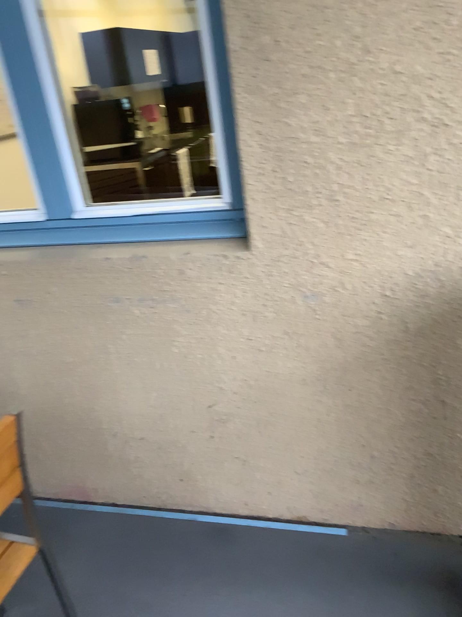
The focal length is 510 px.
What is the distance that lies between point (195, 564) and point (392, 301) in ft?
3.49

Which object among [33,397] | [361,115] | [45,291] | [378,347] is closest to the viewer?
[361,115]

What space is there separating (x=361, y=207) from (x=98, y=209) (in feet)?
2.76

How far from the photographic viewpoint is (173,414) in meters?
1.71

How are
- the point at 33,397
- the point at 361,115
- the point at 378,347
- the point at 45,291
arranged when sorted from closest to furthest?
the point at 361,115, the point at 378,347, the point at 45,291, the point at 33,397

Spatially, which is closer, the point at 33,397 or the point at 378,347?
the point at 378,347

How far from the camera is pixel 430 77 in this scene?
111cm

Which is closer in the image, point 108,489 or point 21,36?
point 21,36

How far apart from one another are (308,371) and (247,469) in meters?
0.46

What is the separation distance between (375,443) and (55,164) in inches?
51.1

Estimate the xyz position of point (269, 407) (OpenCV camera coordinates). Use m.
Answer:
(0.12, 0.33, 1.60)

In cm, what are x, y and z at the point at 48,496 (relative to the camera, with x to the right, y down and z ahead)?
(-72, 78, 204)

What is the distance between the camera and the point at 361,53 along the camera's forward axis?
1.13 meters

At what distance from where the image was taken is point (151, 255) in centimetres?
148

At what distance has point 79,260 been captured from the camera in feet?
5.10

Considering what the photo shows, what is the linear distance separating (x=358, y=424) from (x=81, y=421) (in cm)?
97

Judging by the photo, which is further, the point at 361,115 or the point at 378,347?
the point at 378,347

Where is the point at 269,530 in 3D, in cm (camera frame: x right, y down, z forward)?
(14, 78, 175)

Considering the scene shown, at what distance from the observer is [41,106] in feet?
5.02

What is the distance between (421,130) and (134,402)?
1197mm

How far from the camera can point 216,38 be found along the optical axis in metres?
1.34

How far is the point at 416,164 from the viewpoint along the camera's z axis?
1193mm

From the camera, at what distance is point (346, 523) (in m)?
1.71
